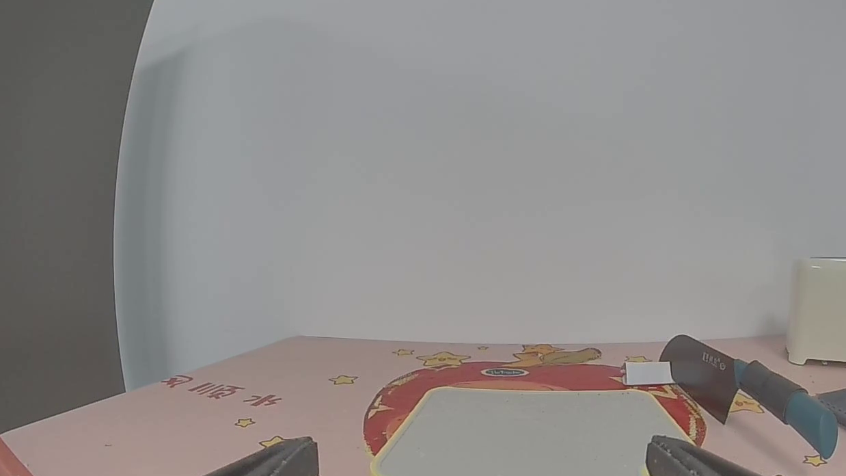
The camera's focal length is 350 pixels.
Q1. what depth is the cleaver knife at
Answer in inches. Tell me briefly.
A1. The camera is separated from the cleaver knife by 12.0 inches.

